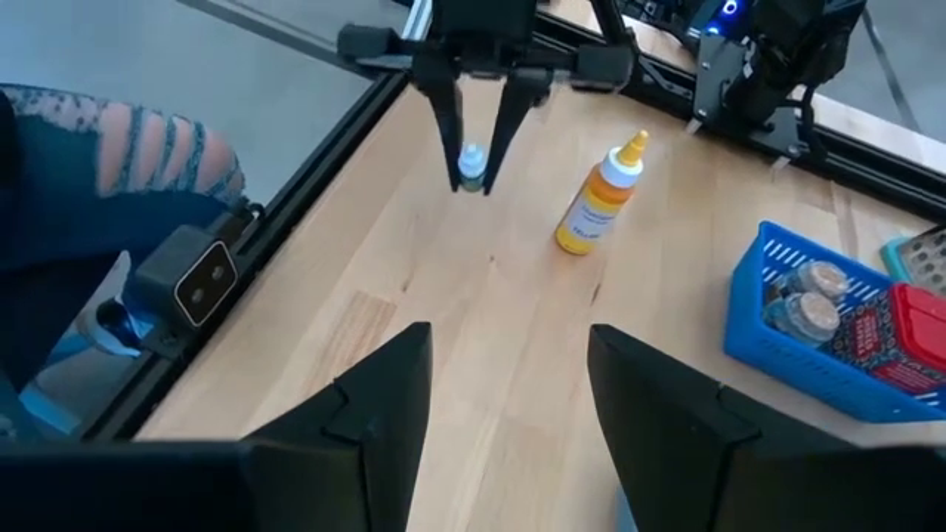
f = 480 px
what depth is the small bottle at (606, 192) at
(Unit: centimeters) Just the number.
34.6
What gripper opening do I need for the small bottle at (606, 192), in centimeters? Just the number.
3.1
